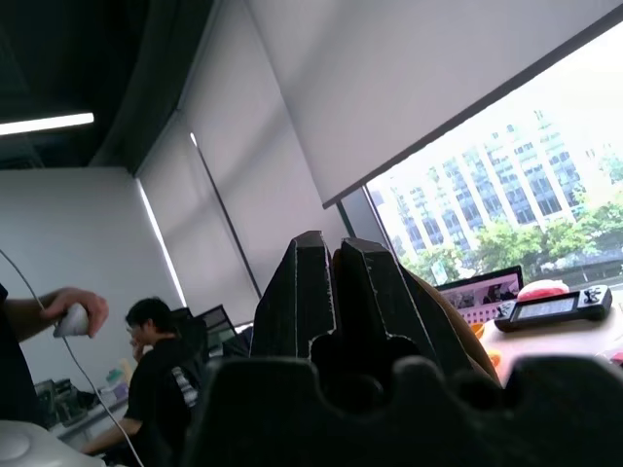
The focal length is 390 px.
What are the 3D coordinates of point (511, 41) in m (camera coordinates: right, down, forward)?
(0.424, -0.396, 0.785)

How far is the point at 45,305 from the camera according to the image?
0.795 m

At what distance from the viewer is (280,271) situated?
0.258ft

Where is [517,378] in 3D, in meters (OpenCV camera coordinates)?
(0.032, 0.022, 0.058)

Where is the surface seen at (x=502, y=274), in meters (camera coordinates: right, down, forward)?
(0.496, 0.106, 0.966)

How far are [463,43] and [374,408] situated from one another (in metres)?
1.026

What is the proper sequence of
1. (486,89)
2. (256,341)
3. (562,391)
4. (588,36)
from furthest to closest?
(486,89) > (588,36) > (256,341) > (562,391)

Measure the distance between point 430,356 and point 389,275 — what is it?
17mm

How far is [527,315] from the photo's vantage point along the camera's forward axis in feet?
2.352

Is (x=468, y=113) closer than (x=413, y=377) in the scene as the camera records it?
No

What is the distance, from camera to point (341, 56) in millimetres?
1358

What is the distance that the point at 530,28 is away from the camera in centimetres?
74.5

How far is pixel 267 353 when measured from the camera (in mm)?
74

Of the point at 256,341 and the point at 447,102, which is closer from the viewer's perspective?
the point at 256,341

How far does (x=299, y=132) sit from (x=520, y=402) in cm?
175.8

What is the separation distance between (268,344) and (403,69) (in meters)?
1.191

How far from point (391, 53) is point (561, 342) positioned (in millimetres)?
899

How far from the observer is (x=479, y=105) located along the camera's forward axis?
2.987ft

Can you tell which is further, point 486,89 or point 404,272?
point 486,89

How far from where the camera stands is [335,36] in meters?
1.352

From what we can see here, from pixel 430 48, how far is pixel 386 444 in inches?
44.11

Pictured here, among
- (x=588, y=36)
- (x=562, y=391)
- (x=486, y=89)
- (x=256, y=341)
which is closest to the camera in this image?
(x=562, y=391)

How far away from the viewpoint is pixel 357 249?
0.084m
